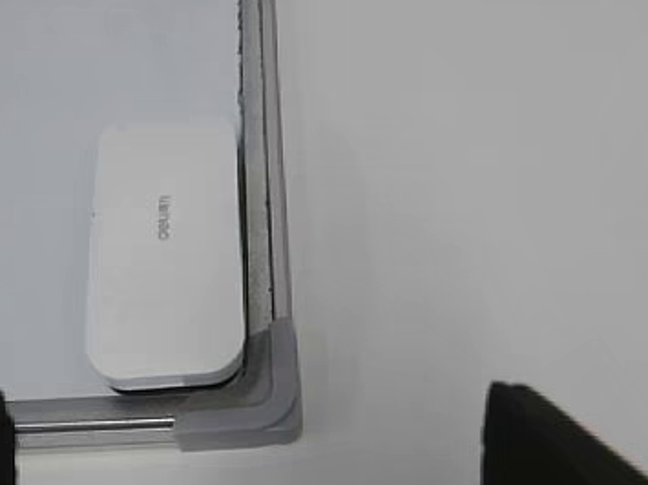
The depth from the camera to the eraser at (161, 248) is 13.9 in.
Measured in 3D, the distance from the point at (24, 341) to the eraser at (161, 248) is 2.7 in.
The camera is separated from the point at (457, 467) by 13.2 in.
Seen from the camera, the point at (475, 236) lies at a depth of 15.7 in.
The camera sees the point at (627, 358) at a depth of 14.3 in.
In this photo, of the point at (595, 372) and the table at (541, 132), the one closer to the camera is the point at (595, 372).
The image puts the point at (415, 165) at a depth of 16.6 in.
